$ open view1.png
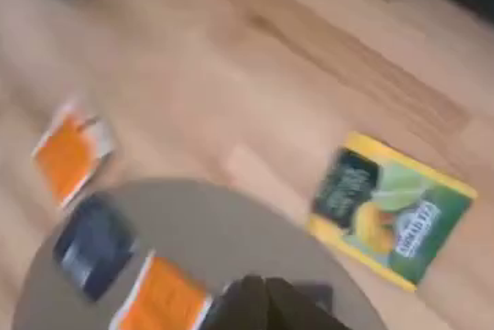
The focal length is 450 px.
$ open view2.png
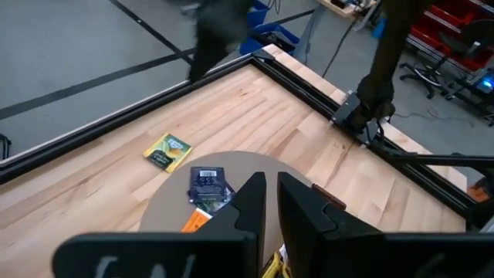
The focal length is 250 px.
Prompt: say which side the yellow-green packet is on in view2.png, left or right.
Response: left

